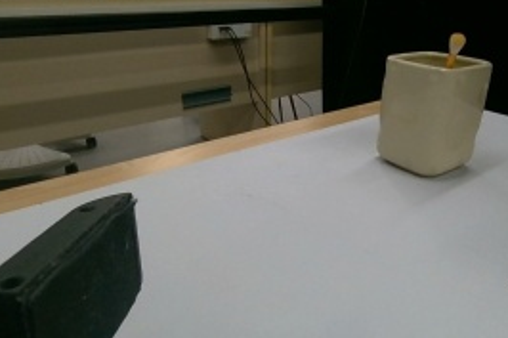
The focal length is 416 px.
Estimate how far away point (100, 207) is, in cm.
8.8
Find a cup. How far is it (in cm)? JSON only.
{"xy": [434, 115], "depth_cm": 37.9}
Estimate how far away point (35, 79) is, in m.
1.218
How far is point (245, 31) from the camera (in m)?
1.532
